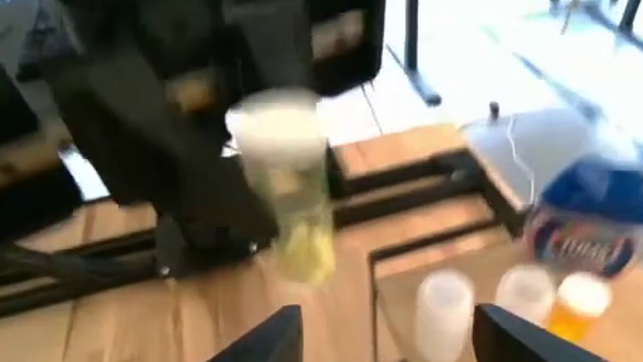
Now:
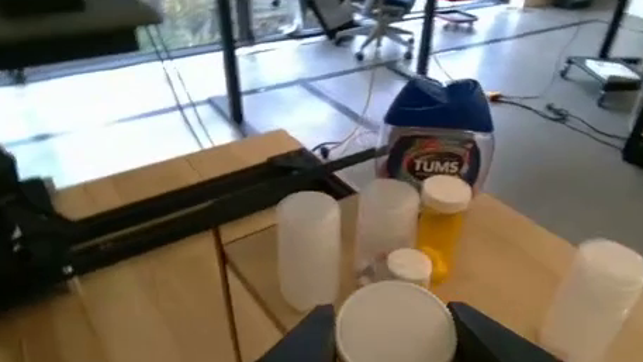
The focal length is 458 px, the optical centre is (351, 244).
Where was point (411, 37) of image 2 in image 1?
out of view
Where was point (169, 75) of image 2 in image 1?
hidden
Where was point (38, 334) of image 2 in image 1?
[229, 296]
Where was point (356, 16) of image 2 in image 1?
out of view
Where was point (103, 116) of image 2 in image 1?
hidden
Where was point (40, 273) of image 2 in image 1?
[234, 247]
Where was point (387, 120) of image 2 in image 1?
[542, 196]
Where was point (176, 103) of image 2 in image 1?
hidden
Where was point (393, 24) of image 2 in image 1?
out of view
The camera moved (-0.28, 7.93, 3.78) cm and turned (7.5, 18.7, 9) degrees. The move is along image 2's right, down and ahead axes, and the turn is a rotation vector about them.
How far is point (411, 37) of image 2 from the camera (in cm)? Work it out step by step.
In image 1: out of view, so can't triangulate
Estimated depth ≈ 362.1 cm
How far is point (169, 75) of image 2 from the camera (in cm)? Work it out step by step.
In image 1: hidden, so can't triangulate
Estimated depth ≈ 311.1 cm
